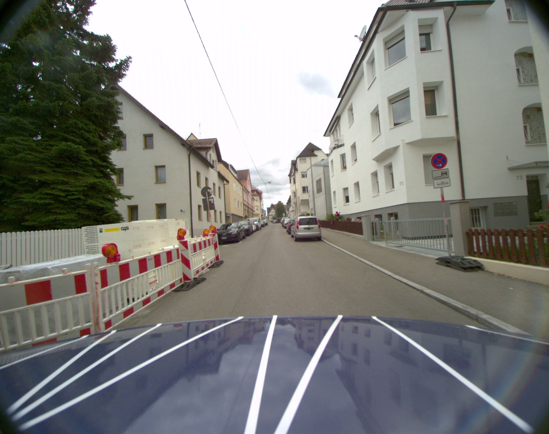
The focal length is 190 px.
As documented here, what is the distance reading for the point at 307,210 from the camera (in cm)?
4219

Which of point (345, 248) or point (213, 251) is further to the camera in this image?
point (345, 248)

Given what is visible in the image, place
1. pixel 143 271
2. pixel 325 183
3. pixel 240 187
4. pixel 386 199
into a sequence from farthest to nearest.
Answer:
1. pixel 240 187
2. pixel 325 183
3. pixel 386 199
4. pixel 143 271

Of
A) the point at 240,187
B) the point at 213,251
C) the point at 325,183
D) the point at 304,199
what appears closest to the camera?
the point at 213,251

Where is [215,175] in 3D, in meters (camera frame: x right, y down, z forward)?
(-6.60, -4.86, 21.30)

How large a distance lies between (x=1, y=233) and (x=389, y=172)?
16.8 metres

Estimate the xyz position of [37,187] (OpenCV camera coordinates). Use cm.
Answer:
(-820, -109, 663)

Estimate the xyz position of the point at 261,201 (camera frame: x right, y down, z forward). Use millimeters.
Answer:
(-5818, -7494, 79781)

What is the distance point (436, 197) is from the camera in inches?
375

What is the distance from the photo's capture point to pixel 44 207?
20.9 feet

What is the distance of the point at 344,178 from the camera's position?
695 inches

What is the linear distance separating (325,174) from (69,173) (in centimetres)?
2465

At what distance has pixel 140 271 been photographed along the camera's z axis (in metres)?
3.47

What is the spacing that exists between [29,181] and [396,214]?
15777mm

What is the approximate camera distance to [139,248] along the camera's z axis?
4353 millimetres

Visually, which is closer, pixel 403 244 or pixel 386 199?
pixel 403 244

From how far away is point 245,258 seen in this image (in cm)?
845

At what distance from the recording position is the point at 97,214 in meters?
7.53

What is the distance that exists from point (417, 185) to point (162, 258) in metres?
11.2

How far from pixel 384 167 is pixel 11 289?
13957 millimetres

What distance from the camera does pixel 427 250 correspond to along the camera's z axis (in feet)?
24.8

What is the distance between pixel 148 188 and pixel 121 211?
100 inches

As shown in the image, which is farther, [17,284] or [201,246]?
[201,246]
